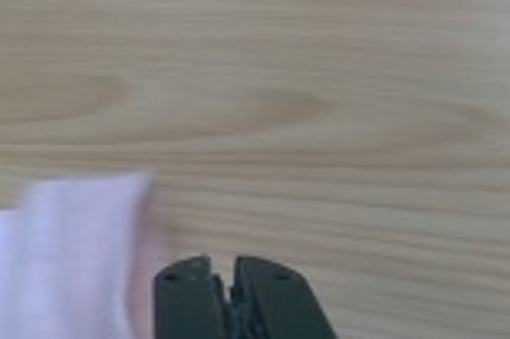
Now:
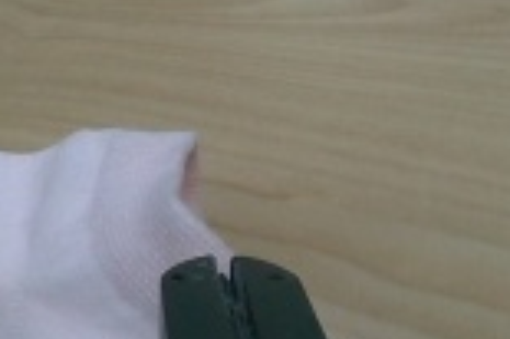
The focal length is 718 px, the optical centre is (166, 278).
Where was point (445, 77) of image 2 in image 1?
[400, 252]
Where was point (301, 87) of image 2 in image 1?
hidden
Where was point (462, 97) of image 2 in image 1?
[432, 293]
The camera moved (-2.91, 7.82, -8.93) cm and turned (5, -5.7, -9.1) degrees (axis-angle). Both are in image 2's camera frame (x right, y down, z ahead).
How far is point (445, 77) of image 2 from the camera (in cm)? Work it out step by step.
Same point in image 1: (400, 252)
Lens distortion: small
Without the rotation = (400, 252) rotated by (-5, 5.7, 9.1) degrees = (479, 359)
Disparity in y = 359 − 77 = 282 px
Pixels from centre = 359 − 278 = 81 px
Depth = (focal length × move down − pixels from centre × move ahead) ÷ disparity = (718 × 7.82 − 81 × (-8.93)) ÷ 282 = (5614.76 − (-723.33)) ÷ 282 = 6338.09 ÷ 282 = 22.5 cm
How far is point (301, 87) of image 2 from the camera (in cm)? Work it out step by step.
Same point in image 1: hidden, so can't triangulate
Depth by eye ≈ 23.8 cm
